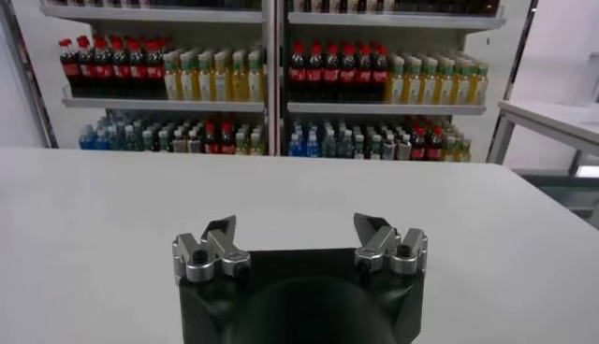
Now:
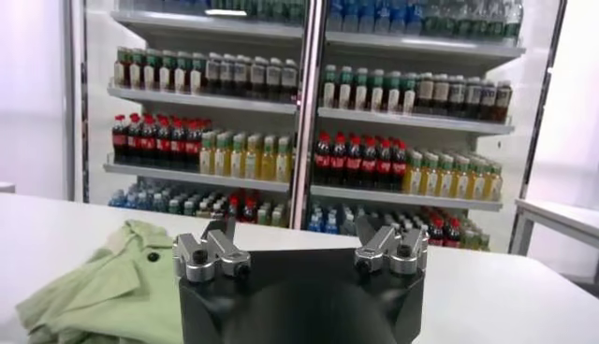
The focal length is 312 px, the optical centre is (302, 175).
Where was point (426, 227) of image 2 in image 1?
[408, 137]
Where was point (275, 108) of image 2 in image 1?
[241, 18]
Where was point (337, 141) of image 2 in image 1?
[312, 51]
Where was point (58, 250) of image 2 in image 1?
out of view
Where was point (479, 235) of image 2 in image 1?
[461, 140]
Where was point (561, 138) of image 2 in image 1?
[556, 28]
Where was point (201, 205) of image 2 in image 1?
[176, 133]
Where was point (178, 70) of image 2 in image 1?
out of view
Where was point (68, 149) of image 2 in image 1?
[22, 84]
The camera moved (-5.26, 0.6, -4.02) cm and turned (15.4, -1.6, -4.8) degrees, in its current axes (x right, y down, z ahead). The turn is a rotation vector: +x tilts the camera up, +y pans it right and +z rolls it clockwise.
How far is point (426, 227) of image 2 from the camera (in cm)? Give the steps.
In image 1: (408, 137)
Lens distortion: small
With the camera's turn undone = (408, 137) rotated by (-15.4, 1.6, 4.8) degrees = (418, 231)
Shift in x = 418 − 426 = -8 px, too small to triangulate
Depth ≈ 145.7 cm
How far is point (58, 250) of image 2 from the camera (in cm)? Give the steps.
In image 1: out of view, so can't triangulate
Depth ≈ 45.1 cm
